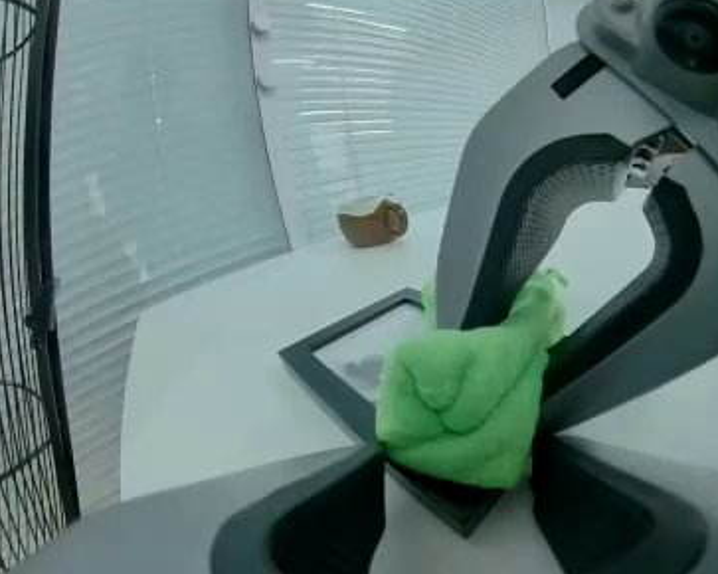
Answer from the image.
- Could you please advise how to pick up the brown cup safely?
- Grip it gently by the handle and keep it upright.
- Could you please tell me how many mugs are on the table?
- One mug
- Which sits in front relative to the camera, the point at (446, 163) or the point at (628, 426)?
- The point at (628, 426)
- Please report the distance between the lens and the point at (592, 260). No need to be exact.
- 24 cm
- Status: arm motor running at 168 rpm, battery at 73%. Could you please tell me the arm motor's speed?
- 168 rpm
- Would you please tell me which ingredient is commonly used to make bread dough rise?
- Yeast
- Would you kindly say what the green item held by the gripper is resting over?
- It is over a dark picture frame on the white table.
